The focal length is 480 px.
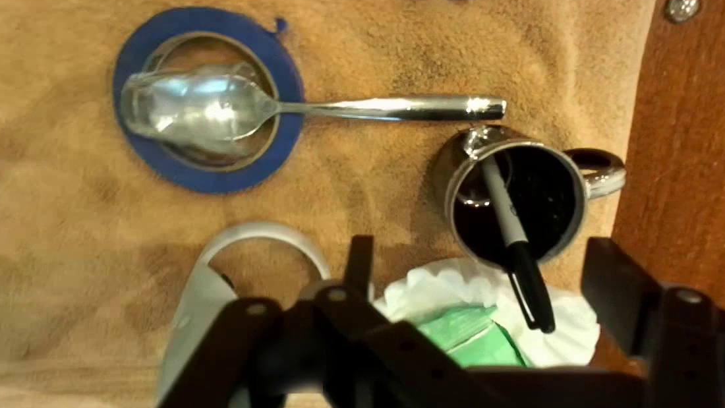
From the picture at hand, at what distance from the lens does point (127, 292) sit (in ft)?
1.17

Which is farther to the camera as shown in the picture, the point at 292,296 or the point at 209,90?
the point at 292,296

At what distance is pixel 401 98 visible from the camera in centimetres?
29.6

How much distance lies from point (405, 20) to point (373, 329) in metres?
0.24

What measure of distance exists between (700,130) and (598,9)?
0.387 ft

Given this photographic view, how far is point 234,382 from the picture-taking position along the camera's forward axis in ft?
0.29

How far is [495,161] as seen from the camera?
29.4cm

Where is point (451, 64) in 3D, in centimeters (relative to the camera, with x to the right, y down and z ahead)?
(5.7, -8.8, 30.4)

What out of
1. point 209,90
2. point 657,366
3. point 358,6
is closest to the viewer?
point 657,366

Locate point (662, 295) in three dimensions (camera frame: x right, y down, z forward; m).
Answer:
(0.077, 0.024, 0.121)

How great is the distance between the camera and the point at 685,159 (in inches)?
13.16

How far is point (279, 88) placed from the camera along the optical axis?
0.944 ft

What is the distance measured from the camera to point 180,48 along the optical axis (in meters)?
0.29

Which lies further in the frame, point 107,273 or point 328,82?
point 107,273

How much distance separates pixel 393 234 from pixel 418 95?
101 mm

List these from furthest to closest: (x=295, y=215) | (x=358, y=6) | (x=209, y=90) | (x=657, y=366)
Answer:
(x=295, y=215) > (x=358, y=6) > (x=209, y=90) > (x=657, y=366)

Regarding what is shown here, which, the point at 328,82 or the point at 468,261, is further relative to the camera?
the point at 468,261

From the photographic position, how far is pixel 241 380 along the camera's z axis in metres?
0.09

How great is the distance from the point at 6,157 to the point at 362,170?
228mm

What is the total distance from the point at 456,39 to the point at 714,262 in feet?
0.88

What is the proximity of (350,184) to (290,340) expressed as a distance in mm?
224

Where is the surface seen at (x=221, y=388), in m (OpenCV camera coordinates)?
(-0.025, 0.033, 0.088)

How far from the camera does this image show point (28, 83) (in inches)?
12.10
